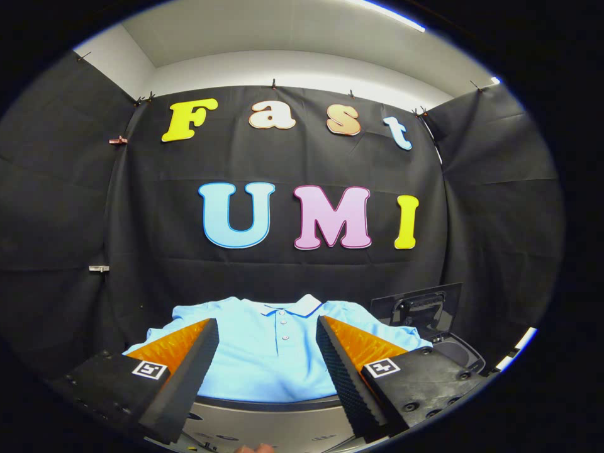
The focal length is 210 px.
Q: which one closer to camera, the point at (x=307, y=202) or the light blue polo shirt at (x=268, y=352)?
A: The light blue polo shirt at (x=268, y=352).
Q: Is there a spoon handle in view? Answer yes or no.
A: No.
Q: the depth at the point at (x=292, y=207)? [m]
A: 0.879 m.
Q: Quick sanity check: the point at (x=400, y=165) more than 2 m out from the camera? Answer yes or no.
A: No.
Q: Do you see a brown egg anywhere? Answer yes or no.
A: No.
